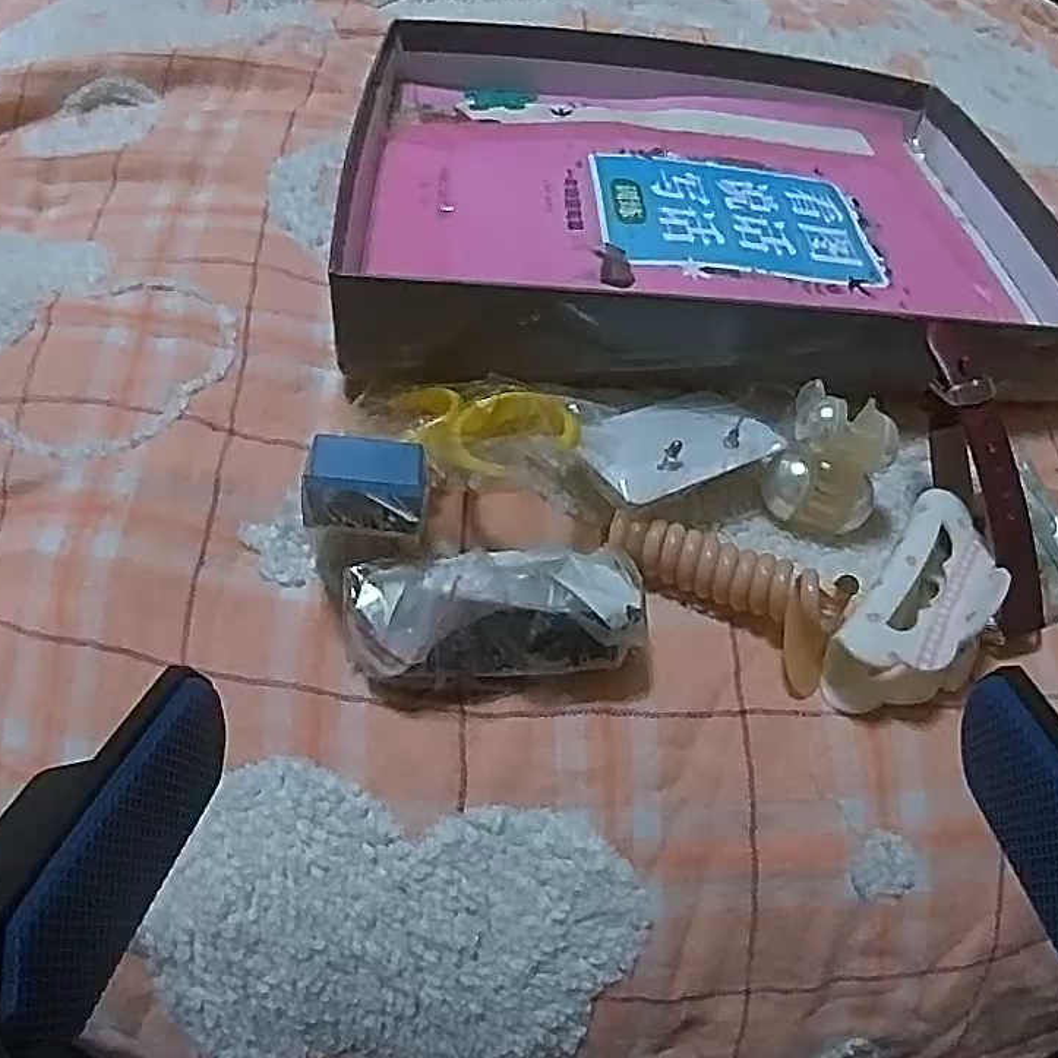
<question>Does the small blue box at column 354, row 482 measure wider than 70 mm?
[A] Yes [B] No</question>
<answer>B</answer>
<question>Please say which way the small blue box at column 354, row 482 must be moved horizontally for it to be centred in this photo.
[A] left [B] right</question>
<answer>B</answer>
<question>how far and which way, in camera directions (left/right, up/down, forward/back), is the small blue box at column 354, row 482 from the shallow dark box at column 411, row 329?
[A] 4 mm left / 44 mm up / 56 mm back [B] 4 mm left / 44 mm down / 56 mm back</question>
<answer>B</answer>
